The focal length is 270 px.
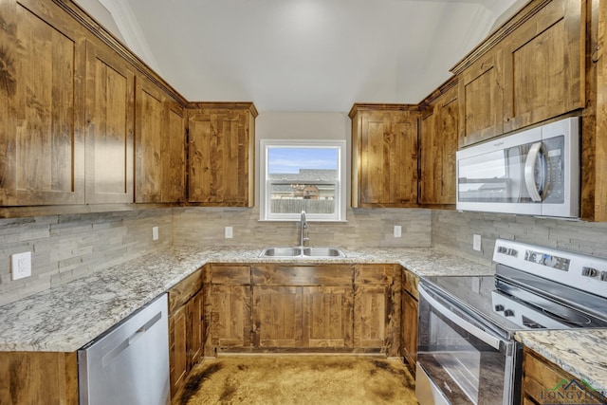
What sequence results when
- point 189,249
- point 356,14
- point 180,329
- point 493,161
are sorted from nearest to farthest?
point 493,161, point 180,329, point 356,14, point 189,249

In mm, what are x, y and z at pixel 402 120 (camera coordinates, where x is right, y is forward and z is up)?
(991, 2697, 815)

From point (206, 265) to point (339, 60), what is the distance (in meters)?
2.23

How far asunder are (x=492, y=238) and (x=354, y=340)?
4.66ft

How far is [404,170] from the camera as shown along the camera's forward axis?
2.71 meters

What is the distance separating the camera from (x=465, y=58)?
1838 millimetres

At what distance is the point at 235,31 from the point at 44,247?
6.89ft

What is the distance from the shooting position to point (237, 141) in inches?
106

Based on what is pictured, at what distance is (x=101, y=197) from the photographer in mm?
1497

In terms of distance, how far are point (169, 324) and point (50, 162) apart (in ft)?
3.65

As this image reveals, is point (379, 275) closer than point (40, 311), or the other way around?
point (40, 311)

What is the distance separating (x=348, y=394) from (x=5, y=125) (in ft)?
8.03

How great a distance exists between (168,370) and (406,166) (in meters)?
2.55

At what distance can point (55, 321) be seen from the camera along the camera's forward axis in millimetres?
1151

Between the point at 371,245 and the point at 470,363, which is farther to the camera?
the point at 371,245

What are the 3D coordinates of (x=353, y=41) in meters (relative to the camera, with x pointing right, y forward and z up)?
(0.44, 2.40, 1.43)

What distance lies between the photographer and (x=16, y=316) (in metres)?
1.19

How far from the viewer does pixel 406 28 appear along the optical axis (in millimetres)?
2324

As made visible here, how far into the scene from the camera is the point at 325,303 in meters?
2.38

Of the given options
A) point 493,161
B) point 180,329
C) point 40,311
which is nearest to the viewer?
point 40,311

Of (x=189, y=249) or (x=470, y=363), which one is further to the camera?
(x=189, y=249)

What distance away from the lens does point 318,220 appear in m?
3.05

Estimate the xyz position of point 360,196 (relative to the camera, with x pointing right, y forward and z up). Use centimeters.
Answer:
(59, 275, 6)
